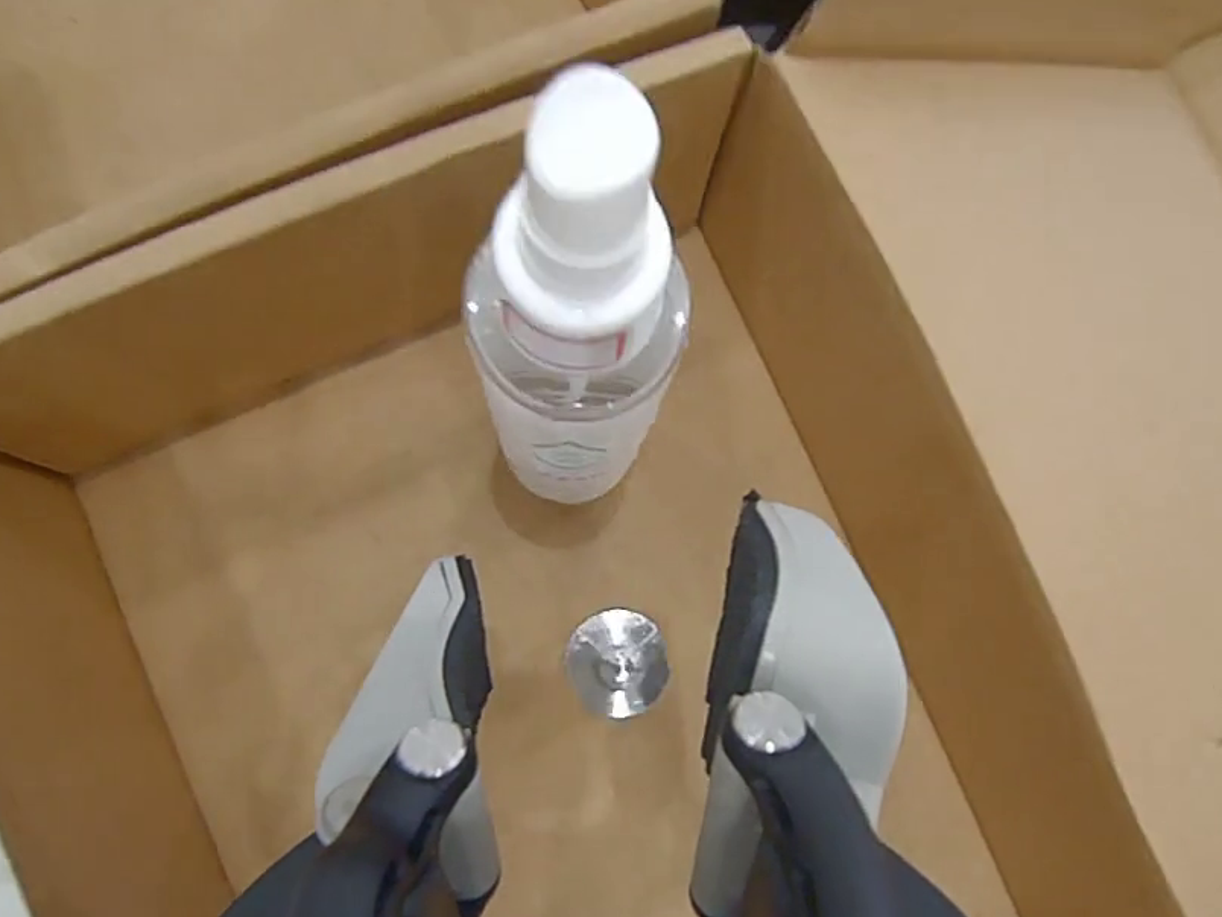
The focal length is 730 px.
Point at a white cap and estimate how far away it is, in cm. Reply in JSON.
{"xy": [584, 242], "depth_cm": 9.1}
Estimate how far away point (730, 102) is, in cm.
17.6
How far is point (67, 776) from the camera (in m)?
0.158
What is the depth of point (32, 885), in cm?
13.5
